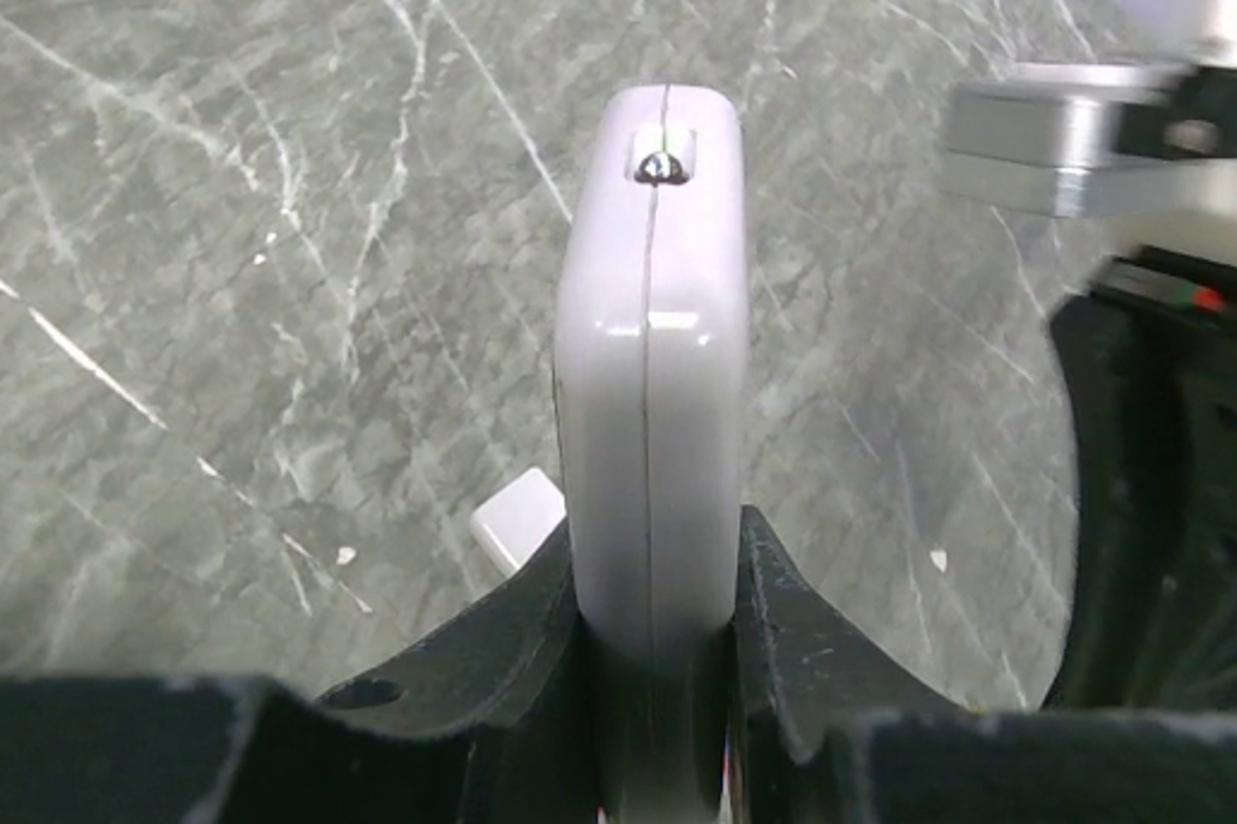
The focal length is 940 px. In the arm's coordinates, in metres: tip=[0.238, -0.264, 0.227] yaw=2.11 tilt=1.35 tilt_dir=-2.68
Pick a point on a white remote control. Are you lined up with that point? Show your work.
White remote control: pixel (652, 342)
Going straight down, the gripper lands at: (496, 712)
Error right in the picture ≈ -0.024 m (as if seen from straight overhead; perspective puts the point's pixel right of the landing spot)
Error up in the picture ≈ -0.011 m (as if seen from straight overhead; perspective puts the point's pixel above the landing spot)
Picture right, in the arm's axes = (cos(yaw), sin(yaw)) = (cos(2.11), sin(2.11)) = (-0.513, 0.858)
Picture up, in the arm's axes = (-sin(yaw), cos(yaw)) = (-0.858, -0.513)
Move = error right × picture right + error up × picture up = -0.024 × (-0.513, 0.858) + (-0.011) × (-0.858, -0.513) = (0.022, -0.015) m
Target = tip + move = (0.238, -0.264) + (0.022, -0.015) = (0.260, -0.279) m
Length of the move = √(0.022² + (-0.015)²) = 0.027 m
Lined up (within 0.02 m)? 0.027 ≥ 0.02, so no
